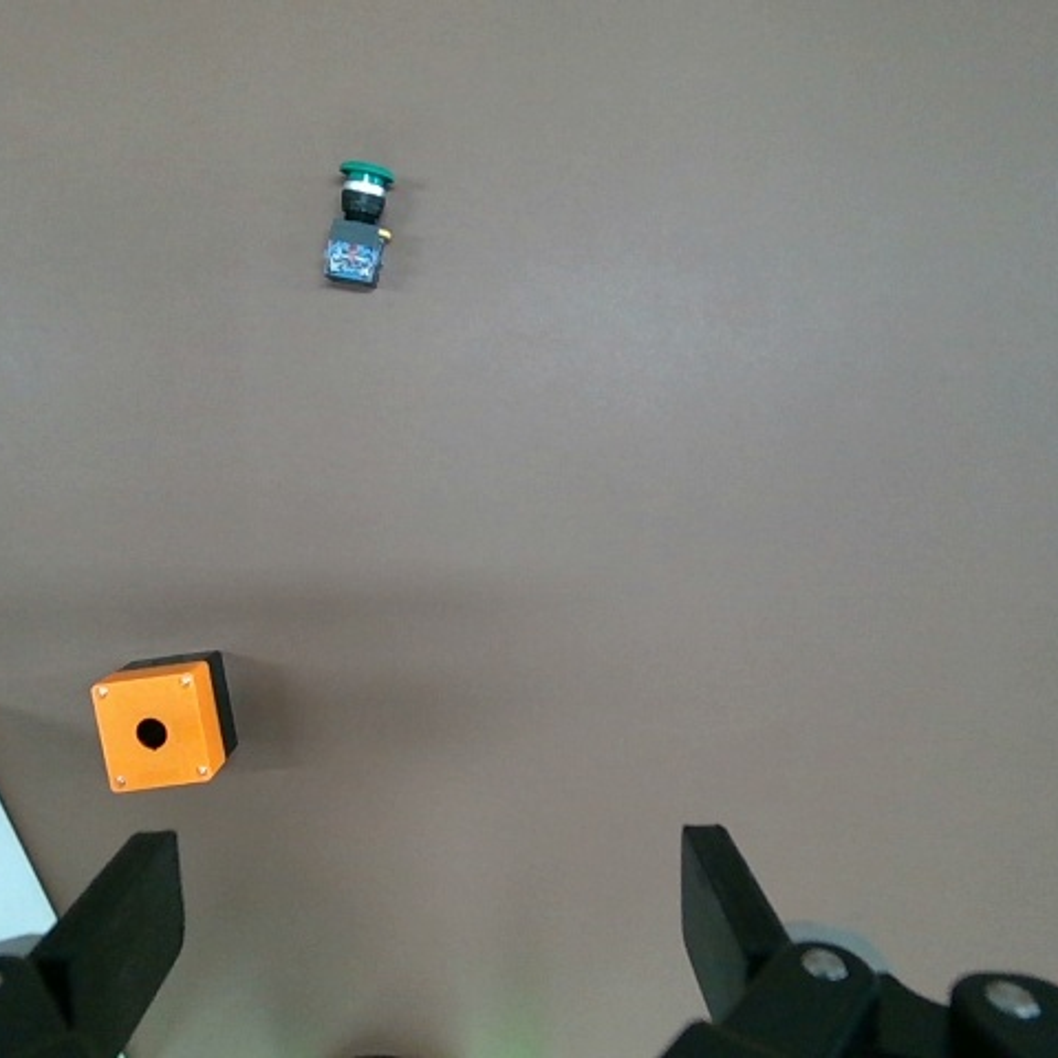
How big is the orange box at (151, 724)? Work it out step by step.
Real size ≈ 8.8 cm
Edge pixels: (100, 734), (230, 711)
Apparent size = √((230 − 100)² + (734 − 711)²) = 132 px
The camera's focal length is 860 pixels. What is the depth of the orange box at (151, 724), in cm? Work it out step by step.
Depth = focal length × real size / apparent size = 860 × 8.8 / 132 = 57.3 cm
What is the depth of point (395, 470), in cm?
62.4
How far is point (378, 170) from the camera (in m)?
0.572
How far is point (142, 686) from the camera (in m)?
0.580
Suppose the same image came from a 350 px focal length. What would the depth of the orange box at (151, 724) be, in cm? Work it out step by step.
Depth = focal length × real size / apparent size = 350 × 8.8 / 132 = 23.3 cm
